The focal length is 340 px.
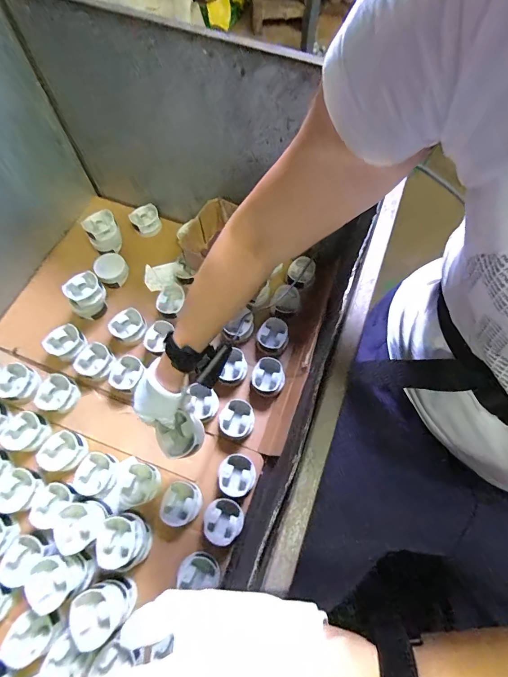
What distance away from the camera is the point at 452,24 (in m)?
0.138

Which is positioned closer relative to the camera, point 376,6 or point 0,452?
point 376,6

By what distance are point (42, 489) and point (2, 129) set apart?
74.2 cm

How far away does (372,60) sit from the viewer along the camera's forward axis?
0.539ft

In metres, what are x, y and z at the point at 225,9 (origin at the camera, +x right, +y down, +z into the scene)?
(-0.108, -1.240, 1.268)

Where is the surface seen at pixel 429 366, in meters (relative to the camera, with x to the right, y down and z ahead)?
(0.175, 0.028, 0.336)

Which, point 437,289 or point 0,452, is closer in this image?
point 437,289

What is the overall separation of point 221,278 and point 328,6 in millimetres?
1906

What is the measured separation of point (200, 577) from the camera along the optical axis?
0.597 metres

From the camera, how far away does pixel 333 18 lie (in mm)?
1603

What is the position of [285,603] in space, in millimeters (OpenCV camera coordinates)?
(22, 182, 232)

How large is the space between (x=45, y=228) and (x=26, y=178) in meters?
0.142

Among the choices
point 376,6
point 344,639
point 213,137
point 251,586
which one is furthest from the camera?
point 213,137

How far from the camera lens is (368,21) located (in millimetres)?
164

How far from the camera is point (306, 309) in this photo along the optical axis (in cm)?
79.5

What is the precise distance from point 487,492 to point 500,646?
0.645 ft

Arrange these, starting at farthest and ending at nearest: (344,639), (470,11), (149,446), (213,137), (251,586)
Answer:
(149,446), (213,137), (251,586), (344,639), (470,11)

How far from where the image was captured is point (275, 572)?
25.1cm

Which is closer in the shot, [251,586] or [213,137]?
[251,586]

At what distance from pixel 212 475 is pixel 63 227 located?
2.648 ft

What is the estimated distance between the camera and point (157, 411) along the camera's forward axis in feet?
1.671

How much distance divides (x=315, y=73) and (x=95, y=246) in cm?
61.4

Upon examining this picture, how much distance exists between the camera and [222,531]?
25.02 inches
